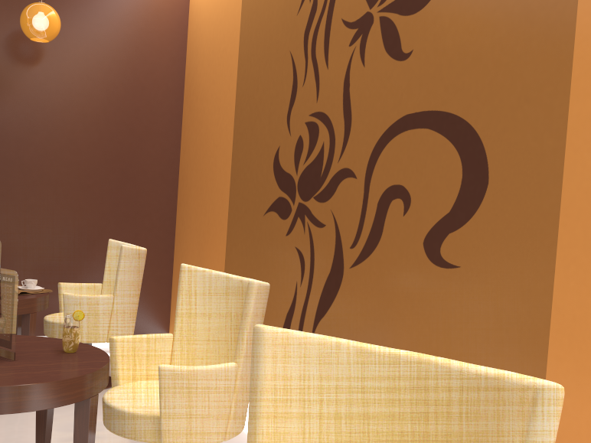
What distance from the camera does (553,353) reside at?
2014 mm

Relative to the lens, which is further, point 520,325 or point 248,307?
point 248,307

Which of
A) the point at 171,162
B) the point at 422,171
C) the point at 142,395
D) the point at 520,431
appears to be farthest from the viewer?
the point at 171,162

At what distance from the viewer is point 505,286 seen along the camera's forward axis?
222 centimetres

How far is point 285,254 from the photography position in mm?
3876

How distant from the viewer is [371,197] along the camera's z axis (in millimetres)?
3029

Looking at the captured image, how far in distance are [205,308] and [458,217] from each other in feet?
4.47

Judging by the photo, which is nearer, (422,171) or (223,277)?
(422,171)

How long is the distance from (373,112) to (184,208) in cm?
326

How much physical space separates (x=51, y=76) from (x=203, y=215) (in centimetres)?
181

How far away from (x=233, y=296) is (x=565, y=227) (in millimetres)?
1621

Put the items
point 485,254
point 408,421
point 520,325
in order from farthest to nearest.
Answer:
point 485,254
point 520,325
point 408,421

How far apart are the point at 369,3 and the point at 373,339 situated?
152 centimetres

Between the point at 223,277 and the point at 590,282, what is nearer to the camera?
the point at 590,282

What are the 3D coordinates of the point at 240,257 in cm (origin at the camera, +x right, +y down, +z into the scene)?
(-37, 24, 456)

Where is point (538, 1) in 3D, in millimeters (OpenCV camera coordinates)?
(756, -683, 2171)

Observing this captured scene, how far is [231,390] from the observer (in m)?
2.71

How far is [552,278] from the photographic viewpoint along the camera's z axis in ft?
6.69

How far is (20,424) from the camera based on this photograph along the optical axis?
3.77 metres

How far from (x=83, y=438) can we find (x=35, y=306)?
1.92 meters

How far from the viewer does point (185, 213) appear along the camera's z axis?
5.95m

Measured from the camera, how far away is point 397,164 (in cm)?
285

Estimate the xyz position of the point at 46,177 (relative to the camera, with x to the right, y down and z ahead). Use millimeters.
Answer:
(-2137, -381, 5752)
